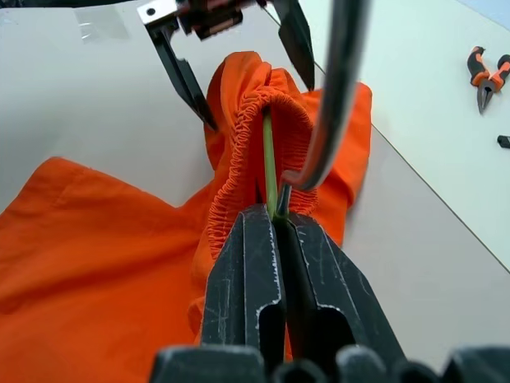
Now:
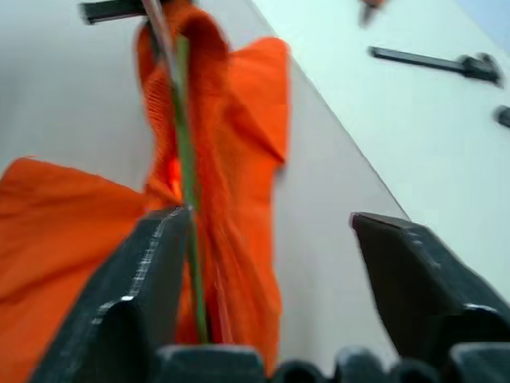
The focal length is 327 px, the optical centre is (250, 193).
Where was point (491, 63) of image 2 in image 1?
out of view
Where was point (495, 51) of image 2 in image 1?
out of view
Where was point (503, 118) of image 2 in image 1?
out of view
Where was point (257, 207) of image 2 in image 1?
hidden
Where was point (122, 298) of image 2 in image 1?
on the gripper
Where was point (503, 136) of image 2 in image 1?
out of view
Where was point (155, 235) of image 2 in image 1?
on the gripper
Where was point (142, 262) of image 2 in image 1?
on the gripper
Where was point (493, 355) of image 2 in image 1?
on the gripper
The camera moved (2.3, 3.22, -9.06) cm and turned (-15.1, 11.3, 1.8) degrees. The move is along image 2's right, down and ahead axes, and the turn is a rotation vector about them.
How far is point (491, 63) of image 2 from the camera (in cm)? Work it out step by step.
Same point in image 1: out of view, so can't triangulate
Depth: about 50.2 cm
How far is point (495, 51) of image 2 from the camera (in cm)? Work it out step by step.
Same point in image 1: out of view, so can't triangulate
Depth: about 53.6 cm
